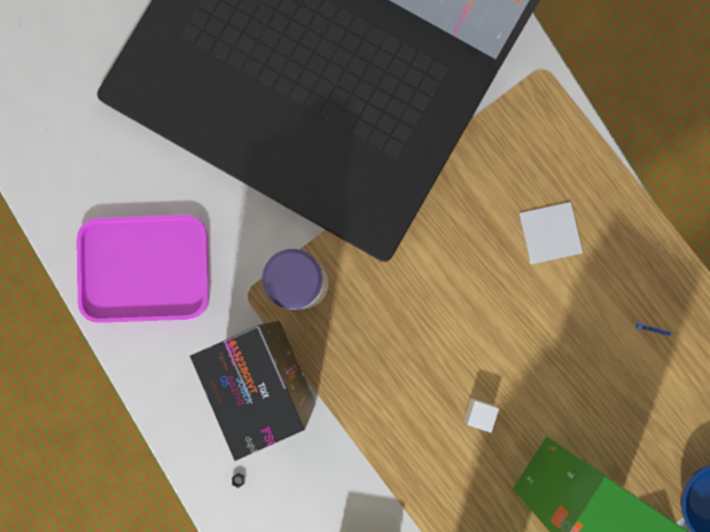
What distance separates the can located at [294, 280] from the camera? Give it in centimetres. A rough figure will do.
61 cm.
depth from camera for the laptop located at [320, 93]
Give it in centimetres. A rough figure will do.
75 cm.
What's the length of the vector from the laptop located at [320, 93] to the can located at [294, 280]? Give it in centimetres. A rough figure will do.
24 cm.
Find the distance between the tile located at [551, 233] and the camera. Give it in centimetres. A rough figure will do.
75 cm.
